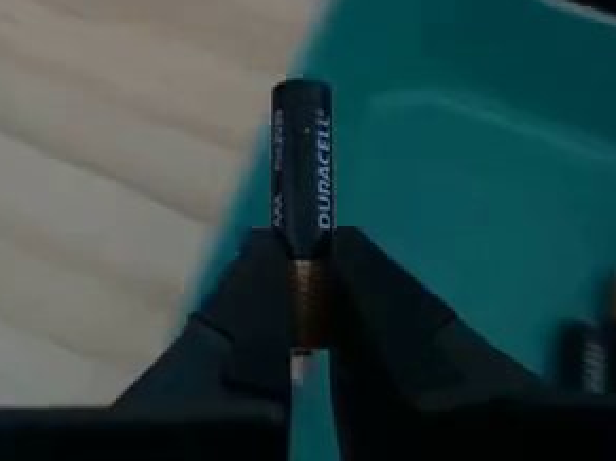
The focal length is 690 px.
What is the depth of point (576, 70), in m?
0.212
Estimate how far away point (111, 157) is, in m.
0.242
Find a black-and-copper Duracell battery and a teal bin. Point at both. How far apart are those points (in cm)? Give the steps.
Black-and-copper Duracell battery: pixel (299, 102), depth ≈ 10.4 cm
Teal bin: pixel (614, 108), depth ≈ 21.7 cm
Difference across the image ≈ 11.2 cm
Depth difference = 21.7 - 10.4 = 11.3 cm
Total distance = √(difference across the image² + depth difference²) = √(11.2² + 11.3²) = 15.9 cm
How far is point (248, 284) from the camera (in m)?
0.083
